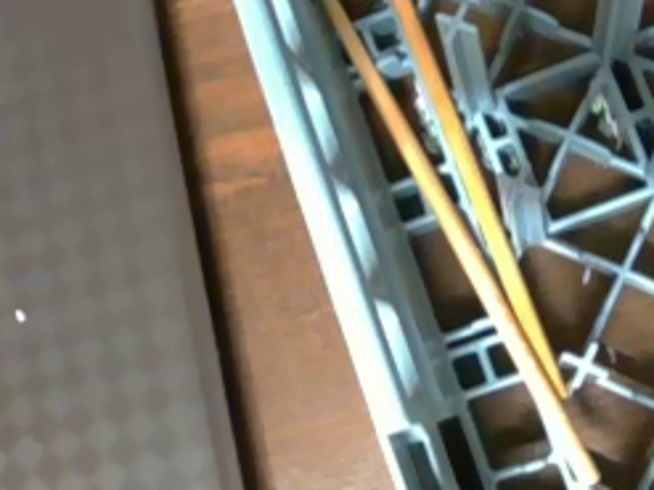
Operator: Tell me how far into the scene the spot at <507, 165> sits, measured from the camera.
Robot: 32.1 centimetres
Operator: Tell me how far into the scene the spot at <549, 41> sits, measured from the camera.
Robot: 32.9 centimetres
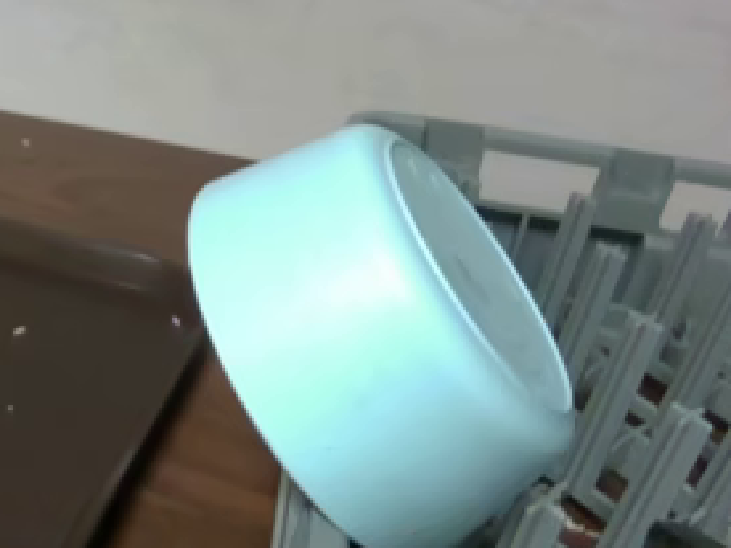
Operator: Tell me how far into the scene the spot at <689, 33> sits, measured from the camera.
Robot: 56.8 centimetres
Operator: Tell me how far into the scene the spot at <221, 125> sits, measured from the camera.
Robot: 61.7 centimetres
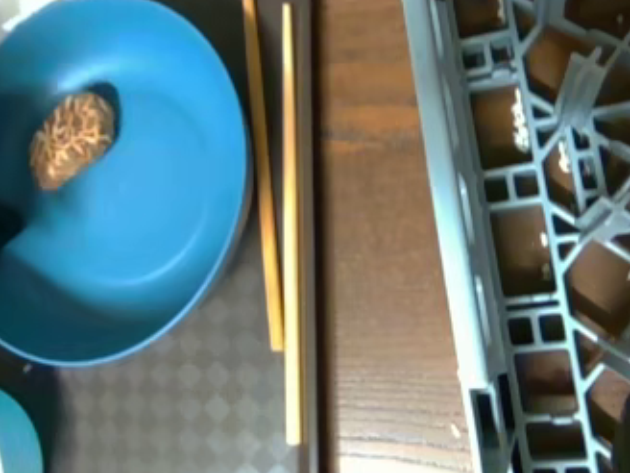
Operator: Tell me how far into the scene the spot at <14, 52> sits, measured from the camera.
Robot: 35.5 centimetres
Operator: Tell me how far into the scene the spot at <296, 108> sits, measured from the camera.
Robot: 34.1 centimetres
